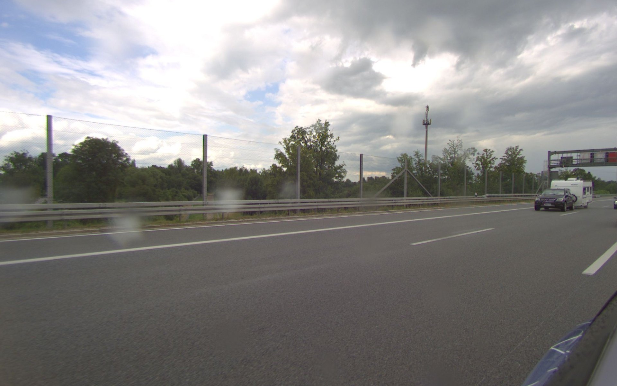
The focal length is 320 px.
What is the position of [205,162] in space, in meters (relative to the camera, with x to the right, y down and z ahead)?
(-4.86, -1.27, 15.75)

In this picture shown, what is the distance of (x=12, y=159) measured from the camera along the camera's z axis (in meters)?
11.2

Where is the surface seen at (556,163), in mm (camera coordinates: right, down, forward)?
(46011, -4445, 58330)

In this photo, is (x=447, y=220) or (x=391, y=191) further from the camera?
(x=391, y=191)

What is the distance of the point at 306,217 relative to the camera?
646 inches

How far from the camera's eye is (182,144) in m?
14.9

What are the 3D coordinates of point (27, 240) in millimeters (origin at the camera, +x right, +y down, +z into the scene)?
(-7874, 1401, 9068)

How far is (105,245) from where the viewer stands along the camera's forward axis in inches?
326

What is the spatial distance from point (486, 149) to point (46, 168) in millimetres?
83679

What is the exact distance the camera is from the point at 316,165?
44.6 meters

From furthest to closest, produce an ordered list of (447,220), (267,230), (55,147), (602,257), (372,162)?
(372,162)
(447,220)
(55,147)
(267,230)
(602,257)

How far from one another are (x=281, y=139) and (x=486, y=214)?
2501 cm

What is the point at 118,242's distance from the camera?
344 inches

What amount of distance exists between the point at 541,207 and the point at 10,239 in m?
31.5

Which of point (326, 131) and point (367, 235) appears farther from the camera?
point (326, 131)

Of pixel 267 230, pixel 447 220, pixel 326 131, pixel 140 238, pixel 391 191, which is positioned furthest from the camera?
pixel 391 191

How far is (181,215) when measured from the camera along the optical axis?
45.4ft

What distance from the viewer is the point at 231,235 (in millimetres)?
10178

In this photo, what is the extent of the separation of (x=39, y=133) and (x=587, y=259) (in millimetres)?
16889

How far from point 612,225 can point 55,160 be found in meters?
22.7

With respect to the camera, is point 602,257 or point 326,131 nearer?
point 602,257

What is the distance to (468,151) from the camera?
251 feet

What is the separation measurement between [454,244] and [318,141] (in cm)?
3779
